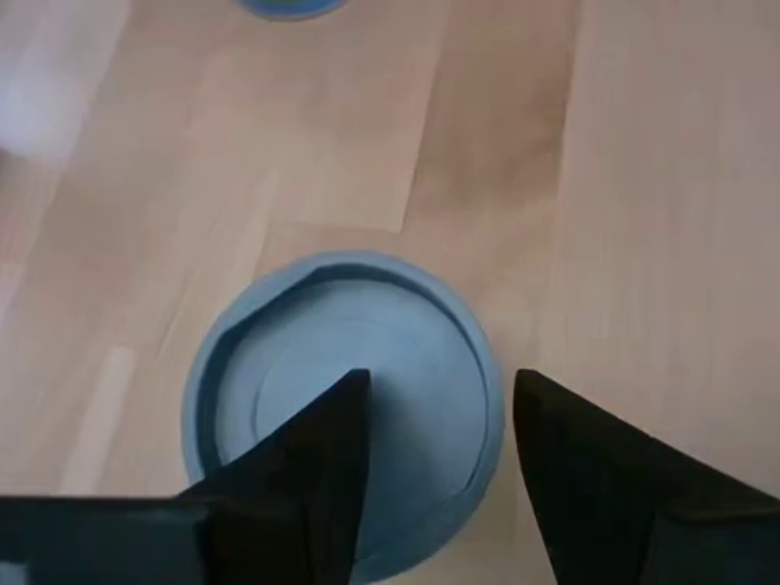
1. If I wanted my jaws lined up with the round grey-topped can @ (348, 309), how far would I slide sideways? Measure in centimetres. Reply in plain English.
The side offset from the fingertips to the round grey-topped can @ (348, 309) works out to 1.9 centimetres left.
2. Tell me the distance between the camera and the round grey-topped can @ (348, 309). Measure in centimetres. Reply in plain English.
The range from the camera to the round grey-topped can @ (348, 309) is 11.4 centimetres.
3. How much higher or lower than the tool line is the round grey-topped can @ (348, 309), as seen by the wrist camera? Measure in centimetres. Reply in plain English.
In gripper coordinates, the vertical delta from the gripper's pointing axis to the round grey-topped can @ (348, 309) is 1.4 centimetres up.
